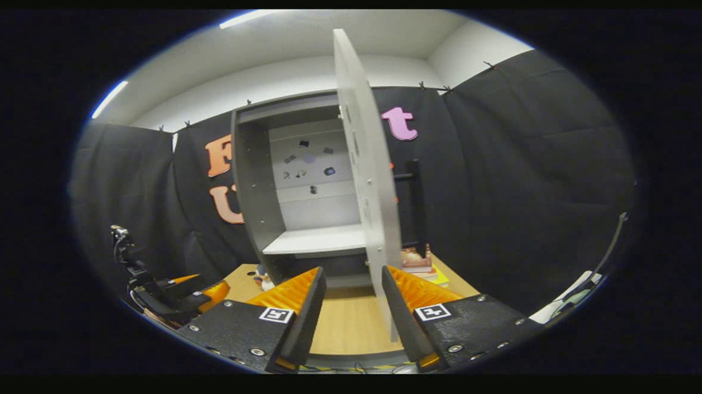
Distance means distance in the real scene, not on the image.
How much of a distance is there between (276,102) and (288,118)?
14.7 centimetres

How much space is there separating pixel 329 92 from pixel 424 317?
0.700 metres

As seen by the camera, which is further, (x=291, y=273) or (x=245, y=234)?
(x=245, y=234)

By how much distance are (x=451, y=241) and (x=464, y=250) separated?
154 millimetres

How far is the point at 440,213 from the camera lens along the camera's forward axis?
1011mm

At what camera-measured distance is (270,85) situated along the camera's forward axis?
3.207ft

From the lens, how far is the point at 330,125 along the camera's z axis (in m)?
0.847

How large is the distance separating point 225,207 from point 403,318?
1.231 m

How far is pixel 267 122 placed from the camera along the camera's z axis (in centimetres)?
64.4

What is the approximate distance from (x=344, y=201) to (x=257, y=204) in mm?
419

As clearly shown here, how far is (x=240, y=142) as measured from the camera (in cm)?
52.5

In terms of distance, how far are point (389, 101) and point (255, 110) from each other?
0.814 metres

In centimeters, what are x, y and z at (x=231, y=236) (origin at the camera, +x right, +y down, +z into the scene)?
(-83.0, 29.9, 101.8)

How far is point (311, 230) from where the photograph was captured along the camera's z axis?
83.4cm

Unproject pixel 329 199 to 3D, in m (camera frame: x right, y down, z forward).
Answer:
(-0.105, 0.016, 0.896)

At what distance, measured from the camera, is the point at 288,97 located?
1.695 feet

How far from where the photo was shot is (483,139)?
32.53 inches

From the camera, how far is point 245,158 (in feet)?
1.896

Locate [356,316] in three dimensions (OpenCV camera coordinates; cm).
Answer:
(2.2, 52.5, 55.1)
